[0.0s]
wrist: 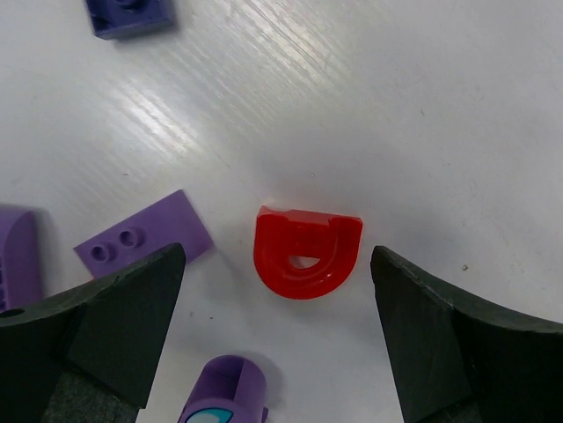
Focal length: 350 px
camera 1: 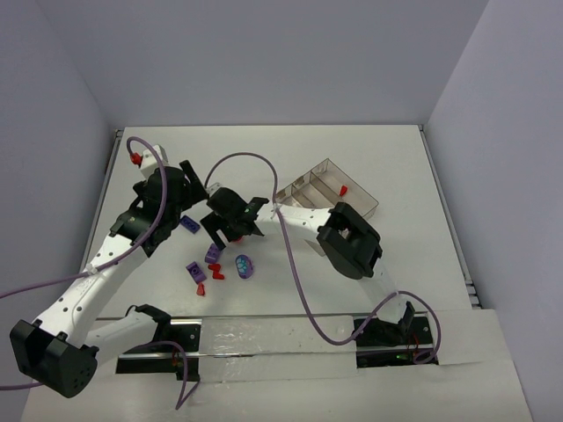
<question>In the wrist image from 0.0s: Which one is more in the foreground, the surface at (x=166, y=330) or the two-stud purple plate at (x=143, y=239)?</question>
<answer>the surface at (x=166, y=330)</answer>
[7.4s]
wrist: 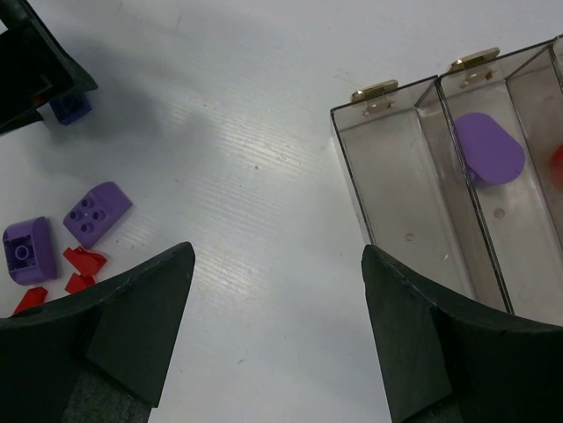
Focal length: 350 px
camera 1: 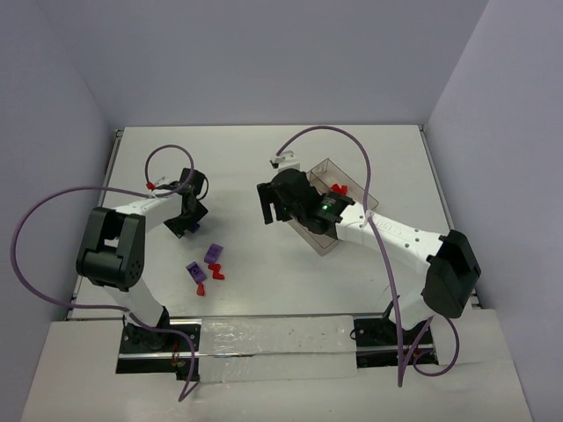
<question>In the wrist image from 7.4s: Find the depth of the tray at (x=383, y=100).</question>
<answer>approximately 10.6 in</answer>
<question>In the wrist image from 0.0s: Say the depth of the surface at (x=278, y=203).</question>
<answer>approximately 6.5 in</answer>
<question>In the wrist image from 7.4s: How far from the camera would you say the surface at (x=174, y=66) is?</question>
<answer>approximately 13.0 in</answer>
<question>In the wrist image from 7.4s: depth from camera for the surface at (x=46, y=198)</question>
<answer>approximately 13.4 in</answer>
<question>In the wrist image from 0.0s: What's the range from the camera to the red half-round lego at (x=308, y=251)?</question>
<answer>approximately 6.1 in</answer>
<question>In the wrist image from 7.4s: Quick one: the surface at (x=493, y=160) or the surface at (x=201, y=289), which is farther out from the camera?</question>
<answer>the surface at (x=201, y=289)</answer>
